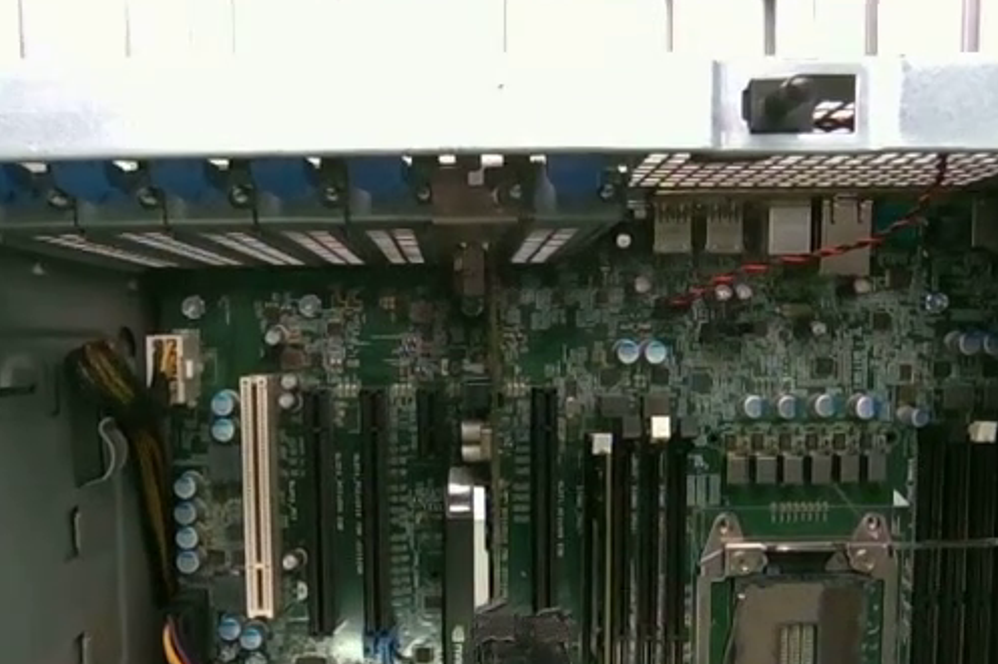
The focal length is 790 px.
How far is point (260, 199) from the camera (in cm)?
17.4
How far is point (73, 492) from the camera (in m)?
0.231
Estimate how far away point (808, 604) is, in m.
0.294
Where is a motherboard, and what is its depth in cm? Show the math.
Position in the image: (643, 440)
Edges: (178, 466), (917, 473)
Span in the image = √((917 − 178)² + (473 − 466)²) = 739 px
Real span ≈ 27.3 cm
Depth = focal length × real span / span in the image = 790 × 27.3 / 739 = 29.2 cm
